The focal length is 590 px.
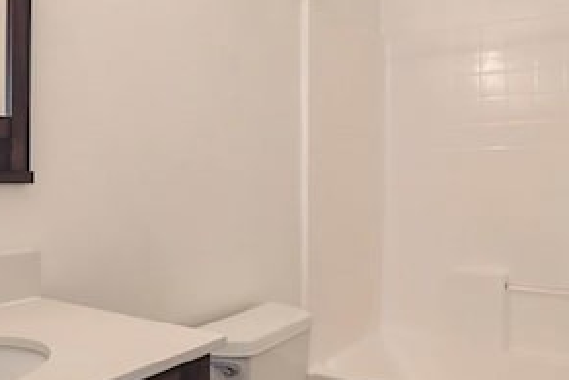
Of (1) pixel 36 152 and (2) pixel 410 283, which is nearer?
(1) pixel 36 152

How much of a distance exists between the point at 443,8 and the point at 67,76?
1.98 meters

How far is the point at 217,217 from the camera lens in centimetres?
174

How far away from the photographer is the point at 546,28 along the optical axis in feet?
8.31

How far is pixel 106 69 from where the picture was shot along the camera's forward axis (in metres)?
1.36

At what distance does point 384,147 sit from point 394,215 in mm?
325

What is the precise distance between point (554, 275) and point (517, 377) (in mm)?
439

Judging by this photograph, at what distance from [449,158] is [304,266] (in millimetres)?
952

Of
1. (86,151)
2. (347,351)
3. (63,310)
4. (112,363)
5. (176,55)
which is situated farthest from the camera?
(347,351)

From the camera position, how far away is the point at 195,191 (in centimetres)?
165

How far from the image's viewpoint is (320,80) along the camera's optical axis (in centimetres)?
228

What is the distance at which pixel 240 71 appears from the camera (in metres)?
1.85

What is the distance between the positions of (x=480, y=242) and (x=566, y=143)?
530 millimetres

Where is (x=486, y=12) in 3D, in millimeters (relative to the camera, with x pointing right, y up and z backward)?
(867, 777, -2655)

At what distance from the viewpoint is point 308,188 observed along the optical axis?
220 centimetres

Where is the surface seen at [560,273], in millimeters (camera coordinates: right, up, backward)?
(1098, -335, -2503)

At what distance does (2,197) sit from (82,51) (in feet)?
1.27

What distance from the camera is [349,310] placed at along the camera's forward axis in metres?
2.52

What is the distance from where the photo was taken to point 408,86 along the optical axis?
2795mm

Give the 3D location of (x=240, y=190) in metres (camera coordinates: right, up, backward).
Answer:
(-0.14, 0.00, -1.85)

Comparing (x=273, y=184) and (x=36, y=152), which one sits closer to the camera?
(x=36, y=152)

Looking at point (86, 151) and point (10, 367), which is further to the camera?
point (86, 151)

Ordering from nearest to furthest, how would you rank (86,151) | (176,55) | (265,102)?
(86,151) → (176,55) → (265,102)
